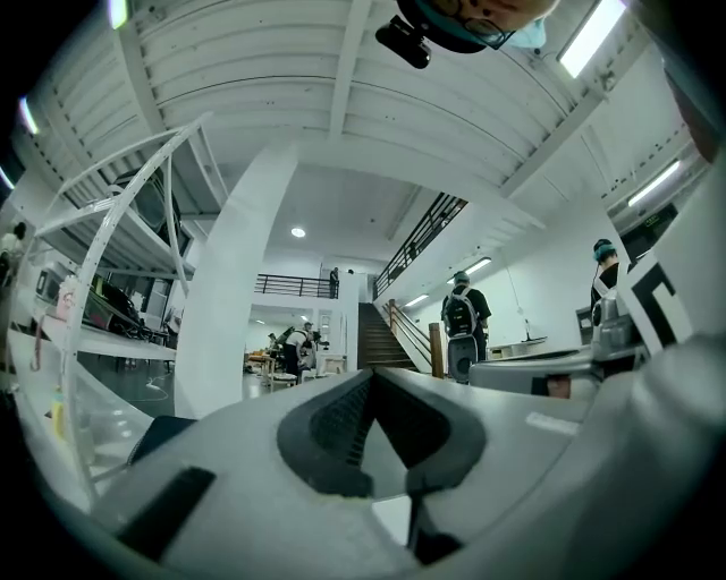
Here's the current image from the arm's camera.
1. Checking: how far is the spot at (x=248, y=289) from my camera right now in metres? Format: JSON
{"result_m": 0.80}
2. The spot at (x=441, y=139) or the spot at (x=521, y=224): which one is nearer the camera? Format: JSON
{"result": "spot at (x=441, y=139)"}
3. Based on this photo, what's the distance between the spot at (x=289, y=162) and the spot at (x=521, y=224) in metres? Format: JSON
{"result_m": 3.56}
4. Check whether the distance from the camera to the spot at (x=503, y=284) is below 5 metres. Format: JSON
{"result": true}
